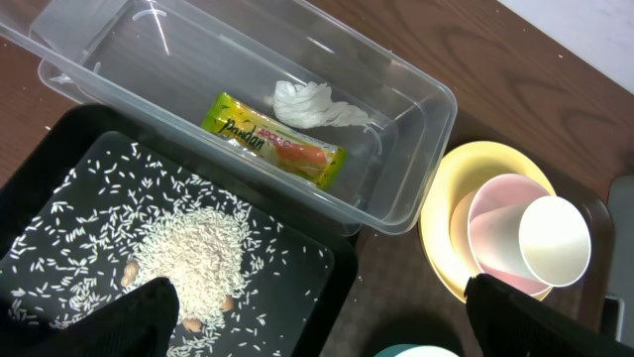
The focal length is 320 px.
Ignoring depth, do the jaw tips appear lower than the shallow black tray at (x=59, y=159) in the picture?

Yes.

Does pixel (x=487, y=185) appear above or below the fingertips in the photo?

Above.

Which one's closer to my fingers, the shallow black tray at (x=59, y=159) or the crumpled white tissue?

the crumpled white tissue

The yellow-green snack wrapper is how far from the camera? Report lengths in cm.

31.0 cm.

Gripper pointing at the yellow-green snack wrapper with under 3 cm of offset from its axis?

No

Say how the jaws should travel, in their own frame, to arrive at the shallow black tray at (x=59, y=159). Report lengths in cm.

Left by 21.8 cm, down by 3.0 cm, forward by 17.6 cm.

